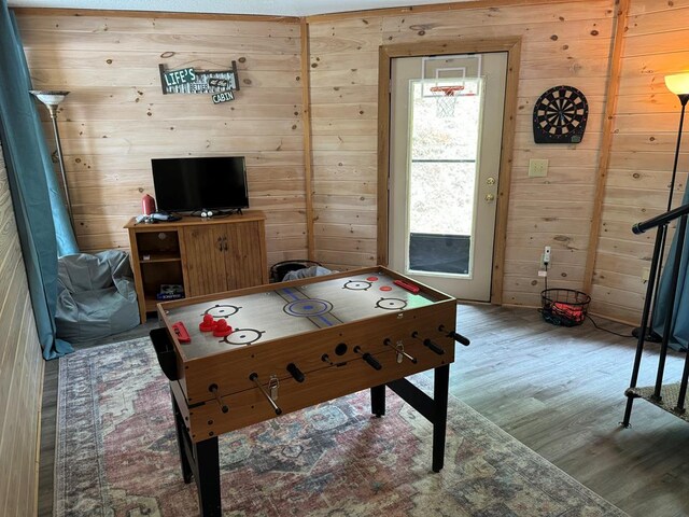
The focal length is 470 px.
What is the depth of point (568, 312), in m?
3.590
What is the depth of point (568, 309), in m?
3.656
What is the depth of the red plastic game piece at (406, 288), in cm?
212.4
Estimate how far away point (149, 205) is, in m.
3.768
